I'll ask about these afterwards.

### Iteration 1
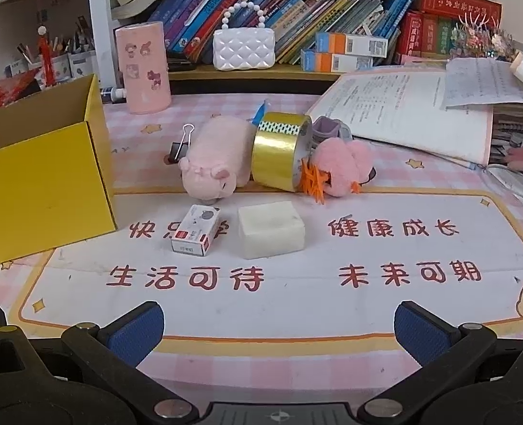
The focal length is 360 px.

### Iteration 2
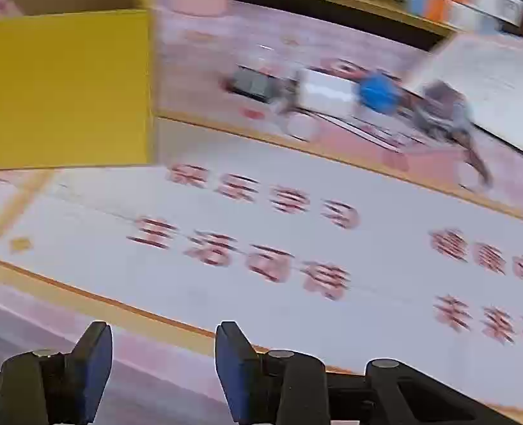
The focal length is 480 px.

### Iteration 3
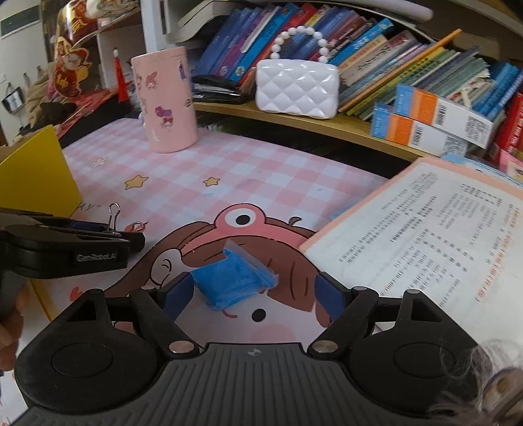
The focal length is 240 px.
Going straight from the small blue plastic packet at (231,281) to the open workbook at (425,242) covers 14.9 cm.
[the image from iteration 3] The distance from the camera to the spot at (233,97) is 40.9 cm.
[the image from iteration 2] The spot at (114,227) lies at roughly 28.8 cm from the camera.
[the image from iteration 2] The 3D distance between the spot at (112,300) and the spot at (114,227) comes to 5.7 cm.
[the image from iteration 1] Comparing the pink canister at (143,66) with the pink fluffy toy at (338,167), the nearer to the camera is the pink fluffy toy.
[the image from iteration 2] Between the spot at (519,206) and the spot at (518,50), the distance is 28.2 cm.
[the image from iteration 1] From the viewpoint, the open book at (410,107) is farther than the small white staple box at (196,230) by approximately 17.2 cm.
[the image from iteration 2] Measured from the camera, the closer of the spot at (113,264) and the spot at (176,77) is the spot at (113,264).
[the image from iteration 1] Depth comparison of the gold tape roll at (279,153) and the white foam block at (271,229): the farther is the gold tape roll.
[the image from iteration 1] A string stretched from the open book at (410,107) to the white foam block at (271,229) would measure 33.6 cm.
